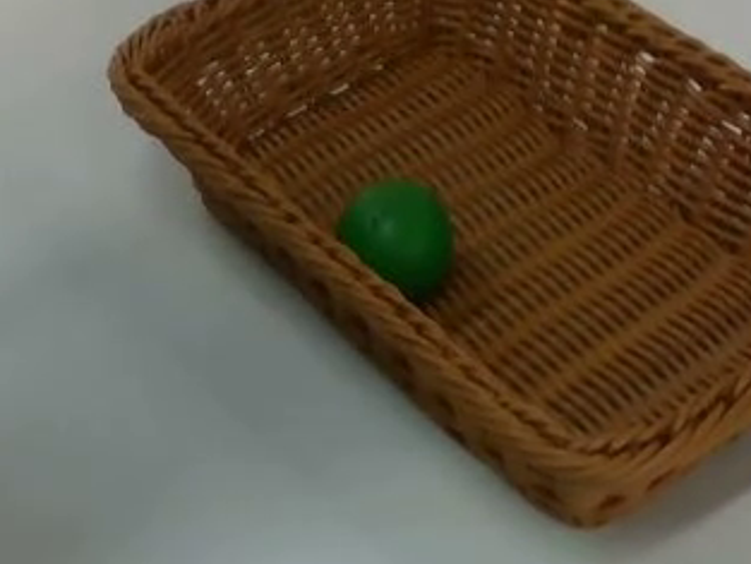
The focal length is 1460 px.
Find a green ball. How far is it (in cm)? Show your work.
Pixel: (399, 231)
Endpoints: (362, 192), (448, 272)
Span in pixels = √((448 − 362)² + (272 − 192)²) = 117 px
Actual span ≈ 4.3 cm
Distance = focal length × actual span / span in pixels = 1460 × 4.3 / 117 = 53.7 cm
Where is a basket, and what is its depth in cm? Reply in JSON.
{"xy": [682, 248], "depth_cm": 56.4}
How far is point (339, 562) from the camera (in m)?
0.485
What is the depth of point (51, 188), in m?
0.627
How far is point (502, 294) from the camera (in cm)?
55.3
